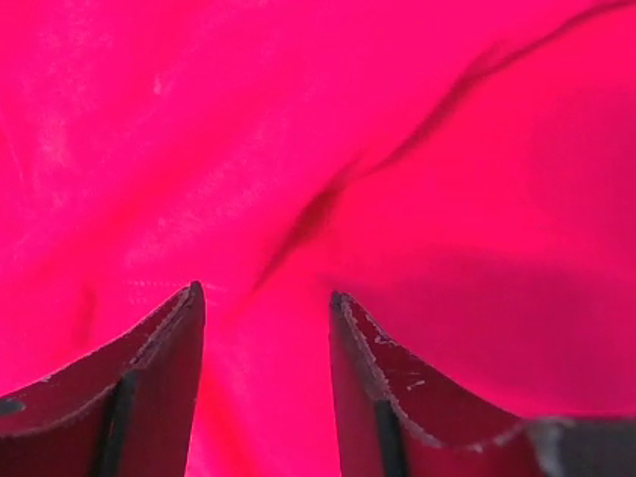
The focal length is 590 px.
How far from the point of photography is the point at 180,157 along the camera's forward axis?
174mm

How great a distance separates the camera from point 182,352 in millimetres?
117

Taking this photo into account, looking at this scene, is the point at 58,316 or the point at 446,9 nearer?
the point at 446,9

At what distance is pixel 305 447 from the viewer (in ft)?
0.656

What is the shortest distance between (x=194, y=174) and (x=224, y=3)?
0.050 meters

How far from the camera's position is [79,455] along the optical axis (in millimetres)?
63

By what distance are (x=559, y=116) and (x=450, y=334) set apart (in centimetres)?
6.9

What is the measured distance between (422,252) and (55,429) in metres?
0.130

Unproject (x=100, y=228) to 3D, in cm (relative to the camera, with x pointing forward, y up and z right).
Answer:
(18.0, 0.3, -6.7)

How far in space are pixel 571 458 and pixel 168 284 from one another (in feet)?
0.539

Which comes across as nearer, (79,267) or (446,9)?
(446,9)

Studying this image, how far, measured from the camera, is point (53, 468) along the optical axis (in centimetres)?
5.6

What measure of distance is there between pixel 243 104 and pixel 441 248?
0.232 feet

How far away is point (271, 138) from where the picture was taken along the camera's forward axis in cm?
16.9

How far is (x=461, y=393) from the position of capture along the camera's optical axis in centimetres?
8.6

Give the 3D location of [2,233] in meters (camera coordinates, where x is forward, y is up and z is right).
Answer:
(0.201, 0.002, -0.111)

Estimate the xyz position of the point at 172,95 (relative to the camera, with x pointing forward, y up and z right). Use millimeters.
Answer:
(173, 42, -43)

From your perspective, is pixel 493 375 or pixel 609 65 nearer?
pixel 609 65

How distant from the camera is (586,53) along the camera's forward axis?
15.4 centimetres

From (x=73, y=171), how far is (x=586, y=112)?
15.4cm

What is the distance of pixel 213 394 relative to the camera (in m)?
0.200
